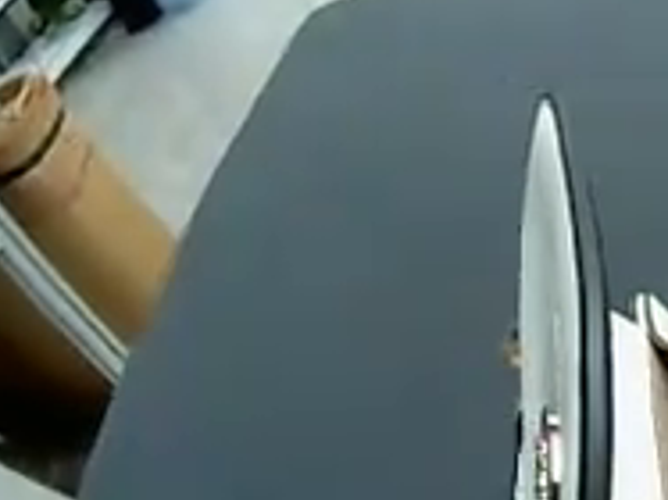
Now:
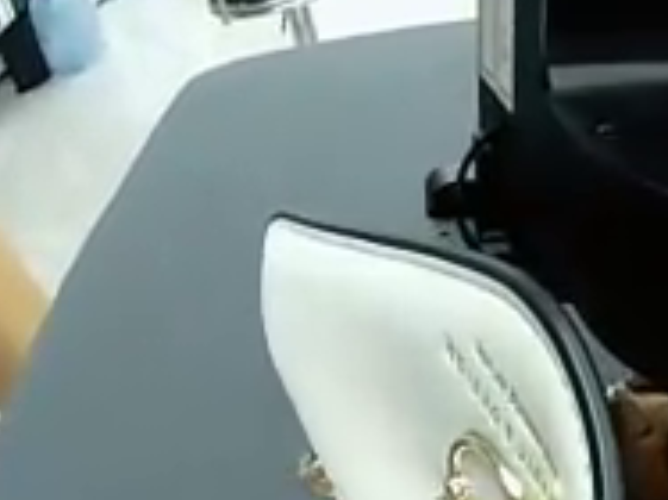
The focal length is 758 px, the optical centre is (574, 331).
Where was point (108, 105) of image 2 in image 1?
[223, 40]
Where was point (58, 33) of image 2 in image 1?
out of view
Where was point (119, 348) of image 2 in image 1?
[248, 279]
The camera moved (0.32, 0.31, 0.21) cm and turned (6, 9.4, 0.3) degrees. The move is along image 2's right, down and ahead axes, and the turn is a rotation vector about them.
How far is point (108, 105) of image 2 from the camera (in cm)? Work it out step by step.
Match in image 1: (223, 40)
Lens distortion: too large to triangulate
Depth ≈ 245.6 cm
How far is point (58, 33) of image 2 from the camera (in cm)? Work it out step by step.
Match in image 1: out of view, so can't triangulate
Depth ≈ 260.7 cm
